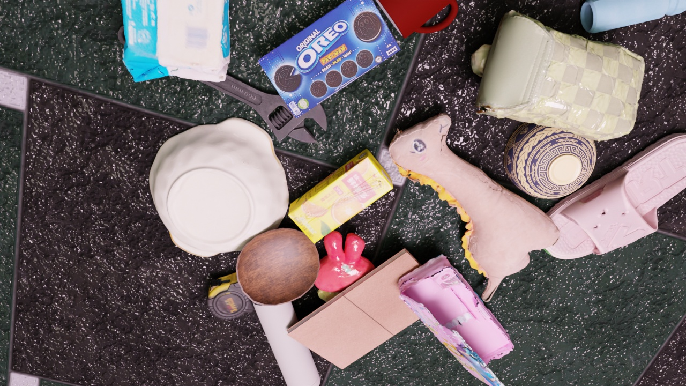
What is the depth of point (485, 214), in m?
0.627
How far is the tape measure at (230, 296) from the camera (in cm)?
72.6
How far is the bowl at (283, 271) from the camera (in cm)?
67.1
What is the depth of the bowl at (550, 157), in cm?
62.9
